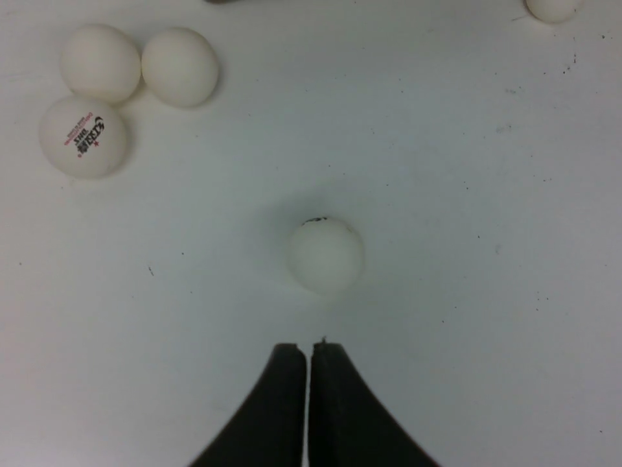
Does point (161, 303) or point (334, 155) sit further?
point (334, 155)

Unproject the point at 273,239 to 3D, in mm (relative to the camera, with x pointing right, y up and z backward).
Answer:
(-20, -3, -315)

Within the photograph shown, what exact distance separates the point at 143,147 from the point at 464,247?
19.0cm

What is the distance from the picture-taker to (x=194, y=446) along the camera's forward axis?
0.27 metres

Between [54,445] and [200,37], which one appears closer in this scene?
[54,445]

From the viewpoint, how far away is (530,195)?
1.201 ft

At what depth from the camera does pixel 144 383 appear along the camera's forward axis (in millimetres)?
276

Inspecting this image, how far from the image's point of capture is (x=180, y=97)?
0.31 metres

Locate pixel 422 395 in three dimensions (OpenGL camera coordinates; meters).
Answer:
(0.058, -0.085, -0.308)

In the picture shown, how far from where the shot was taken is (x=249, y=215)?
31.6cm

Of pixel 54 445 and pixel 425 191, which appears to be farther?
pixel 425 191

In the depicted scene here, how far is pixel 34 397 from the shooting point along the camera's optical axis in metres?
0.26

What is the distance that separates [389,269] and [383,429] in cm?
24.6

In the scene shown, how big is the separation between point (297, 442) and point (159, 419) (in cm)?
21.2

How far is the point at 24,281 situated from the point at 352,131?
0.20 meters

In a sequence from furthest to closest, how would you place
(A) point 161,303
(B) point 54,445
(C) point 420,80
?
(C) point 420,80
(A) point 161,303
(B) point 54,445

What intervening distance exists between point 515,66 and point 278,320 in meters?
0.24

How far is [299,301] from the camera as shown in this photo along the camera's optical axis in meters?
0.31

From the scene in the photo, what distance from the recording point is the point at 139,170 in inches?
12.16

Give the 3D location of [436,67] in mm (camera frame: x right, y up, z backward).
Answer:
(80, 106, -380)

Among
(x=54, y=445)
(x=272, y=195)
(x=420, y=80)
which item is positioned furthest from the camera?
(x=420, y=80)

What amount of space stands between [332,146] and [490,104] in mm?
114

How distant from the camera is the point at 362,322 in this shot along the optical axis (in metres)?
0.31
